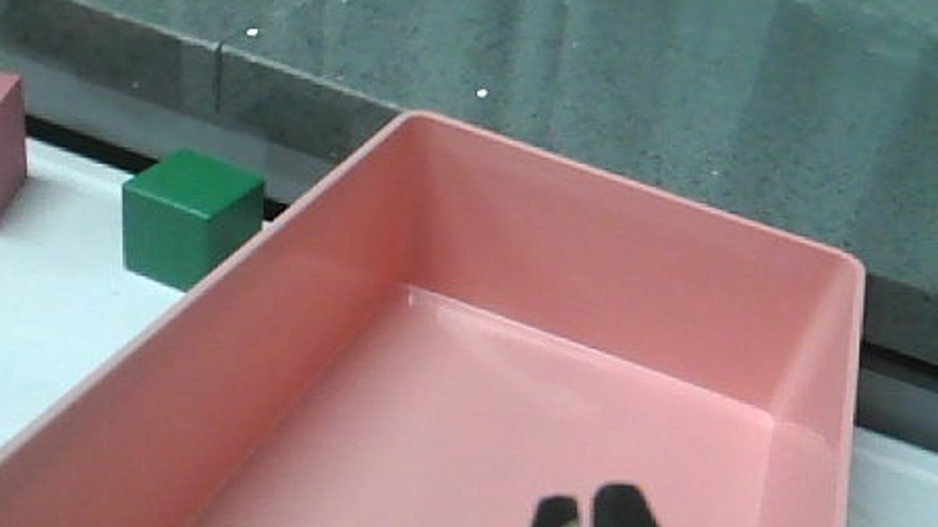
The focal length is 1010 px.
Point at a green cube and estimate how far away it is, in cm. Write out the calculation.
Position in the image: (189, 208)
Edges: (166, 283), (208, 155)
Size in the image = sqrt((208 - 166)^2 + (283 - 155)^2) = 135 px
Real size ≈ 6.8 cm
Depth = focal length * real size / size in the image = 1010 * 6.8 / 135 = 50.9 cm
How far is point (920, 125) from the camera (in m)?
0.677
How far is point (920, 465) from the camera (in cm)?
52.5
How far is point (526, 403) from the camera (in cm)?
48.7
